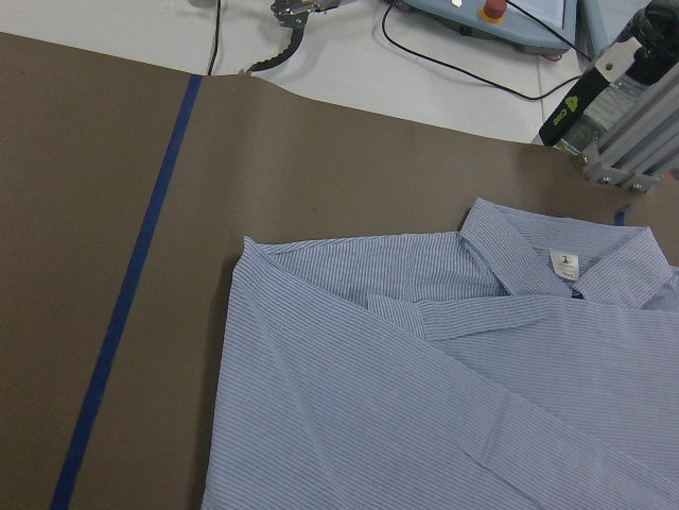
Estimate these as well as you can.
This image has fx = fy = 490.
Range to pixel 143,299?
13.5 inches
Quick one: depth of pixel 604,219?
17.8 inches
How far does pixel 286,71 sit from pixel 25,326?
16.3 inches
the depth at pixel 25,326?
12.6 inches
